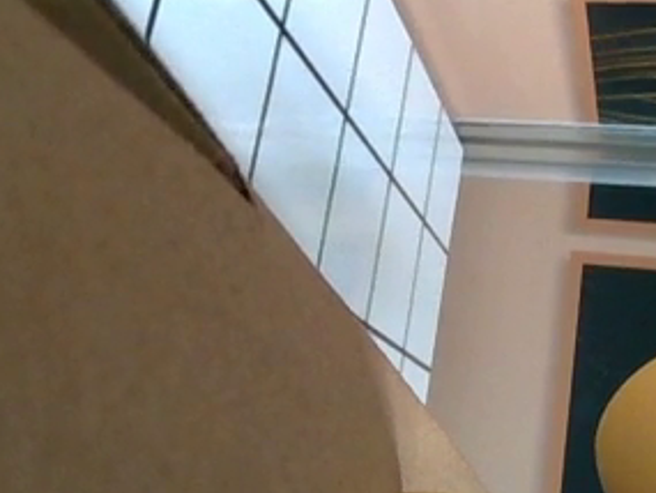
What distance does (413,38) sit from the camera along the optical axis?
668mm

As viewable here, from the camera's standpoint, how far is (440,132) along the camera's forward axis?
0.715 meters

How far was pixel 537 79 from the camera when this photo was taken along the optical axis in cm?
73.7

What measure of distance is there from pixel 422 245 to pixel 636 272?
9.03 inches

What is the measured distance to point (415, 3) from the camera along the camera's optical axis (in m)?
0.634

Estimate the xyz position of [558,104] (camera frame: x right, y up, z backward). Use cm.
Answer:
(20.1, 12.3, -78.0)

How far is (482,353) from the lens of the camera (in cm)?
80.8

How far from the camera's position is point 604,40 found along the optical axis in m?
0.658

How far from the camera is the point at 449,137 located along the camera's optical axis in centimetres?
75.1

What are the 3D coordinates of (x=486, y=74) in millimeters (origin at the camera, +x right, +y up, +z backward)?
(132, 143, -747)

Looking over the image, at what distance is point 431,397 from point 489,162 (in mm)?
225

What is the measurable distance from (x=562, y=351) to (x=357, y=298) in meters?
0.315

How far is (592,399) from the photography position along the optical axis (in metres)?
0.781

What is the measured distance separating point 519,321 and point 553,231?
0.090 m

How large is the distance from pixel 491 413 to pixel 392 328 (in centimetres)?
20.6

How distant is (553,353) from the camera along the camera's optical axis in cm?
80.1

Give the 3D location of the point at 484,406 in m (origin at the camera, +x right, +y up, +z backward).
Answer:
(0.137, -0.139, -0.794)
